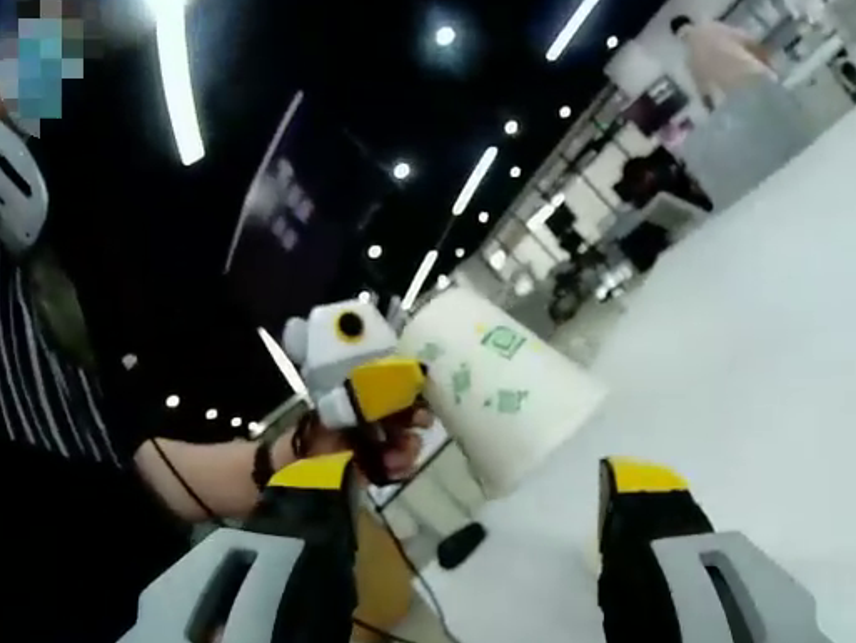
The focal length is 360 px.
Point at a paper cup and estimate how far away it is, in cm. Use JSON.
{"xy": [508, 394], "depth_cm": 12.9}
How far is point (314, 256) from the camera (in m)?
0.688
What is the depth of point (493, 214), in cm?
602.3
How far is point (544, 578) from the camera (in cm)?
29.6
